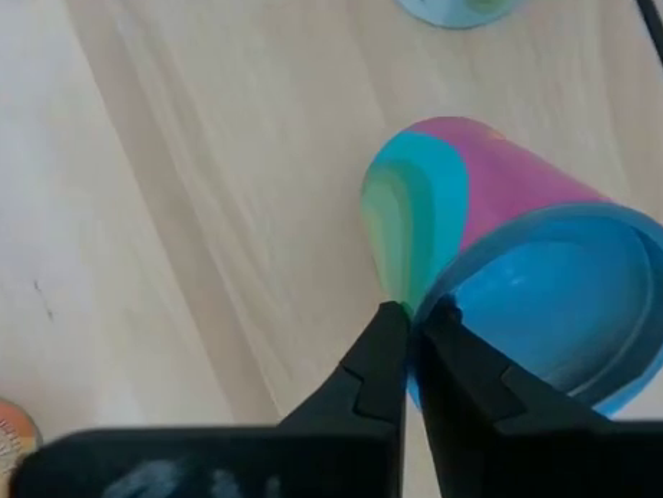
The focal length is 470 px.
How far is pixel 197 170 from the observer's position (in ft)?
0.665

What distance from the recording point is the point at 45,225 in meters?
0.262

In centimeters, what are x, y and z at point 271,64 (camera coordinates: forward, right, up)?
(19.5, -2.5, 7.7)

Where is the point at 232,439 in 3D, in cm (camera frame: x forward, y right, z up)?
(3.4, -0.7, -1.4)

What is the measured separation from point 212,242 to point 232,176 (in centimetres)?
2.9

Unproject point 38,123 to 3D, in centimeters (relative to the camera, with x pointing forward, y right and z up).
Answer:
(26.0, -15.7, 6.8)

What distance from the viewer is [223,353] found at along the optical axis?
250 millimetres

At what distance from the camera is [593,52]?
174 millimetres

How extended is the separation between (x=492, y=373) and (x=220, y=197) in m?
0.156

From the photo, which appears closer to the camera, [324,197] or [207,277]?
[324,197]

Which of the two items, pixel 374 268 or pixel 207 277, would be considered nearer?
pixel 374 268

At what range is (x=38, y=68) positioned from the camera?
25.9cm

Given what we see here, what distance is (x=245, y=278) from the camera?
0.661 ft

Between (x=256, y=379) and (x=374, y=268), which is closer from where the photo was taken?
(x=374, y=268)

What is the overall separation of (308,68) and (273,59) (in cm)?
1.5

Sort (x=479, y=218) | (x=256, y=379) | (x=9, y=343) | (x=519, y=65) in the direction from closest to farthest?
(x=479, y=218), (x=519, y=65), (x=256, y=379), (x=9, y=343)

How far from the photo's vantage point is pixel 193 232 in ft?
0.818

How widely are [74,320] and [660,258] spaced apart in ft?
0.889

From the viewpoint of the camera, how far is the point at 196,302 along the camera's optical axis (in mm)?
251

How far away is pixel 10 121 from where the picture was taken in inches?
10.33

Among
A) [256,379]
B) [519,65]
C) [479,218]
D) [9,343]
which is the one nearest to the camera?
[479,218]

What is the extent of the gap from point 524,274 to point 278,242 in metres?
0.110

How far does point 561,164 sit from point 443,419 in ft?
0.455
